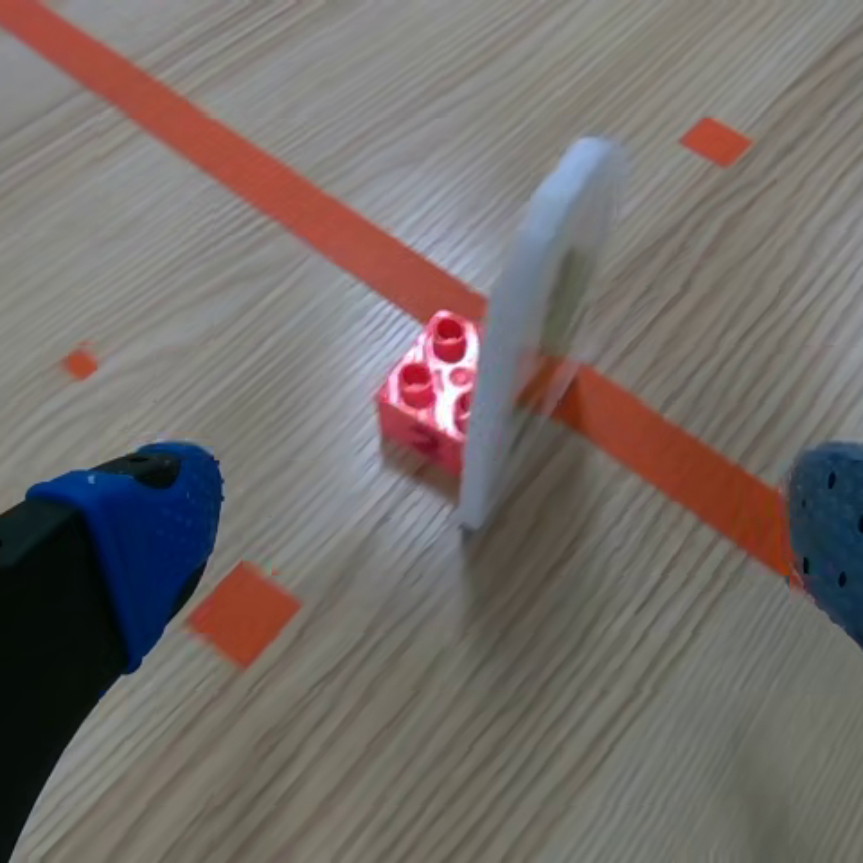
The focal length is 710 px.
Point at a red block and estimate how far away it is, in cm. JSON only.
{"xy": [427, 394], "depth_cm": 17.3}
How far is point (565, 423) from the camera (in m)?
0.189
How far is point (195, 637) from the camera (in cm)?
16.4
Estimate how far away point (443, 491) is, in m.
0.180
